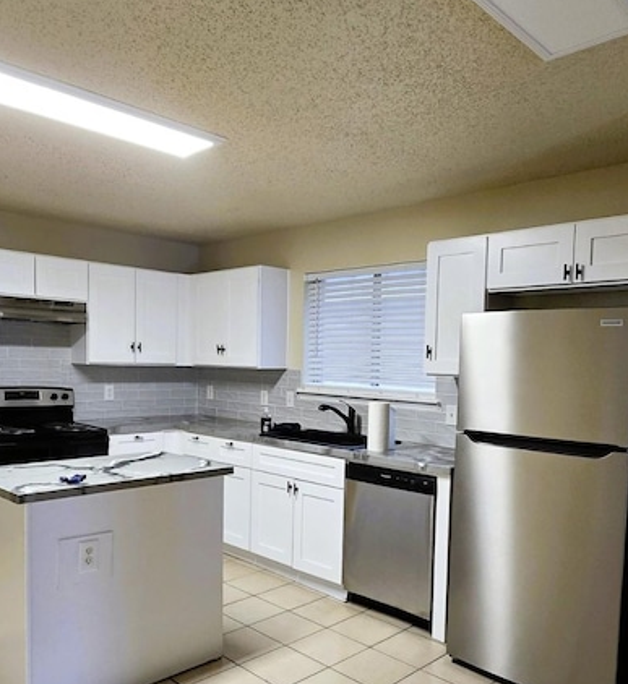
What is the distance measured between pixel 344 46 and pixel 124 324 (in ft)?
10.9

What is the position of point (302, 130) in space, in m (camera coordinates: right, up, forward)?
(-0.04, 0.91, 2.83)

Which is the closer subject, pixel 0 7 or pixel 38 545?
pixel 0 7

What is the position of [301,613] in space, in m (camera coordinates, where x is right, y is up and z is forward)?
(-0.07, -1.54, 3.42)

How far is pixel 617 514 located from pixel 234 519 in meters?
2.72

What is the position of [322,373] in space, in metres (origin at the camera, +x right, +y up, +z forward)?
(0.07, -0.25, 4.67)

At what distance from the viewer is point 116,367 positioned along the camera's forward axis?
5226 mm

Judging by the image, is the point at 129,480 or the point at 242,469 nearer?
the point at 129,480

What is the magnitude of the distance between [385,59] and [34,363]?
3605 millimetres

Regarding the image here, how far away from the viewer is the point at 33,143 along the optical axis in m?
3.07

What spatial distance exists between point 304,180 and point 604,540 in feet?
7.89

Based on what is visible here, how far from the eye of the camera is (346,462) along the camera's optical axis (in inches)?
140

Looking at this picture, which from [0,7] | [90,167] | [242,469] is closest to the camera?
[0,7]

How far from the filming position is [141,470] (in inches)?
109

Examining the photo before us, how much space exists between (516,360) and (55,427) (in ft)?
10.5

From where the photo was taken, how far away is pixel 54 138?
3.00 metres

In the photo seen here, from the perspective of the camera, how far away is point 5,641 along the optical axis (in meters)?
2.44

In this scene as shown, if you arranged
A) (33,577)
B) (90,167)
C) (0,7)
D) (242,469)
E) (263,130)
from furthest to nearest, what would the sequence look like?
(242,469) > (90,167) > (263,130) > (33,577) > (0,7)

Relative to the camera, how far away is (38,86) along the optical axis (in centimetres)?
243

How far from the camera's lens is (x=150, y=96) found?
8.24 feet

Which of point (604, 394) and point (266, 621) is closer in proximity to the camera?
point (604, 394)

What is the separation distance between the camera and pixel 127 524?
257 centimetres

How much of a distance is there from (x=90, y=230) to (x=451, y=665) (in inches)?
159
